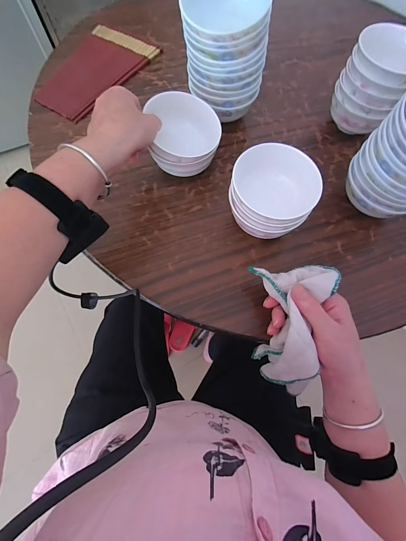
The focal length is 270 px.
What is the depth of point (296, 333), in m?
0.28
